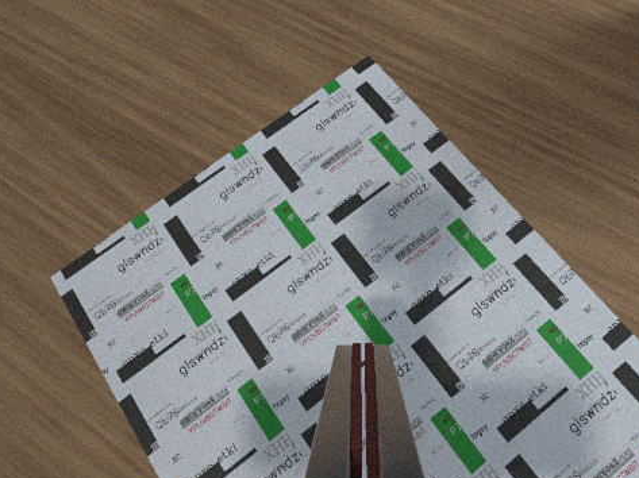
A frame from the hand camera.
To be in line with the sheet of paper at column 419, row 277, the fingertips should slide 3 cm right.
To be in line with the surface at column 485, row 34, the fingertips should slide 7 cm right.
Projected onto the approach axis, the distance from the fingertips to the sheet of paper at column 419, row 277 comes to 11 cm.
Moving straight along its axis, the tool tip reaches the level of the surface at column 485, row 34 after 19 cm.
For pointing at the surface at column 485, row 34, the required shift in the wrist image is up.
